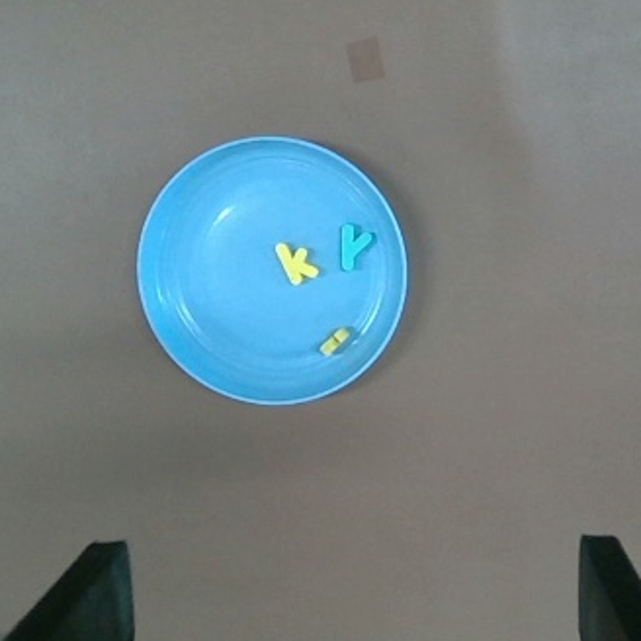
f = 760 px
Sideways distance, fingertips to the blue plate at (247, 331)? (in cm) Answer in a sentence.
With respect to the gripper tips, the lateral displacement of the blue plate at (247, 331) is 11.1cm to the left.
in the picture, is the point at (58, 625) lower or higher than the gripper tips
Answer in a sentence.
The point at (58, 625) is lower in the picture.
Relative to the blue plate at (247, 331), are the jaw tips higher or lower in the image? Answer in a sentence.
The jaw tips are lower in the image.
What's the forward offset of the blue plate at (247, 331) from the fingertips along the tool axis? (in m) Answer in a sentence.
For the fingertips to be even with the blue plate at (247, 331), the arm must advance 0.410m.
